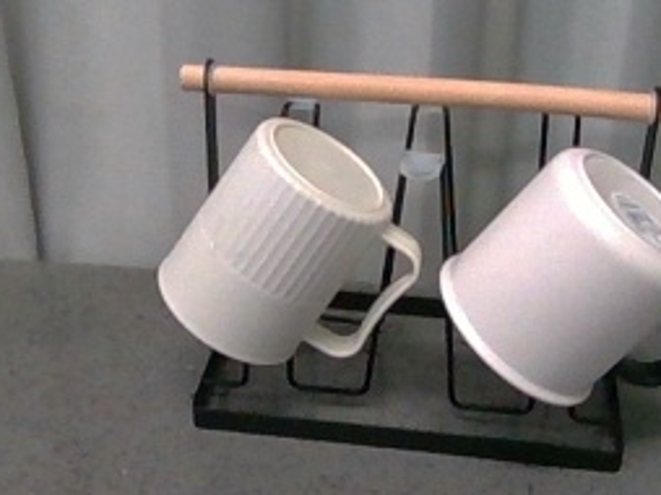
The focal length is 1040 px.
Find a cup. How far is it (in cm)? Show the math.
Pixel: (295, 212)
Edge pixels: (227, 353), (366, 164)
Size in pixels = sqrt((366 - 227)**2 + (353 - 164)**2) = 235 px
Actual size ~ 11.5 cm
Depth = focal length * actual size / size in pixels = 1040 * 11.5 / 235 = 50.9 cm
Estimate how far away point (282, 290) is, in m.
0.490
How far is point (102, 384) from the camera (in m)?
0.595
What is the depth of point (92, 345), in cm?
63.0
